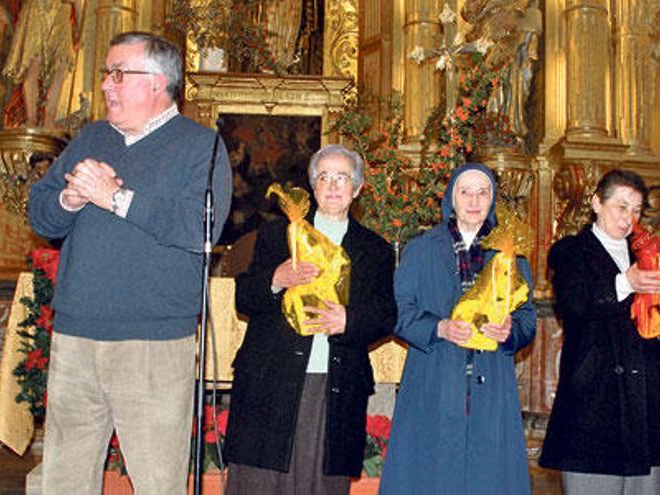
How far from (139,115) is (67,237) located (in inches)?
17.1

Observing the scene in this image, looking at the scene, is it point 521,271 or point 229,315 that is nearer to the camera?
point 521,271

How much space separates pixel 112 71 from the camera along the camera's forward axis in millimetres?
2910

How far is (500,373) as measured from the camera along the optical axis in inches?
137

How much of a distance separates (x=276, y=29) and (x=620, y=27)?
326cm

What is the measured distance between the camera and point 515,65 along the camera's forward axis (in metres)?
8.52

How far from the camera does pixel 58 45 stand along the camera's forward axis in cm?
842

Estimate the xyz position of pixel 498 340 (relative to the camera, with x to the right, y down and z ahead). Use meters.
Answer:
(0.56, 0.31, 3.38)

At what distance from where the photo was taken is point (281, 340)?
345 centimetres

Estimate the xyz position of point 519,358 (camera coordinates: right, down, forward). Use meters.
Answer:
(1.22, 0.72, 6.53)

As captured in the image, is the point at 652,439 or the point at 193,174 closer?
the point at 193,174

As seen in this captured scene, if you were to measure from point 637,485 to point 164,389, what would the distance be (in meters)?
1.85

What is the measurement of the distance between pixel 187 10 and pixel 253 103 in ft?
3.37

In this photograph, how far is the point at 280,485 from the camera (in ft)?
11.1

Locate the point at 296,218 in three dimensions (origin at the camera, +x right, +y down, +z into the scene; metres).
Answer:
(-0.11, -0.10, 3.42)

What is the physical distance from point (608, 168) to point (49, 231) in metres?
5.81

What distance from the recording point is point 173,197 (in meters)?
2.88

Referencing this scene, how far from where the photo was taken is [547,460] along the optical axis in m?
3.67

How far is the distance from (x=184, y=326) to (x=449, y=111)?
4286mm

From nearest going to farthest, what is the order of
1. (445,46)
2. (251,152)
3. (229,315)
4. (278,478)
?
1. (278,478)
2. (229,315)
3. (445,46)
4. (251,152)

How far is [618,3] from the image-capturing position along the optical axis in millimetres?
8505

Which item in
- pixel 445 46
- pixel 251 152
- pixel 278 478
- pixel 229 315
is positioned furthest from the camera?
pixel 251 152

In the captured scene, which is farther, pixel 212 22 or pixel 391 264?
pixel 212 22
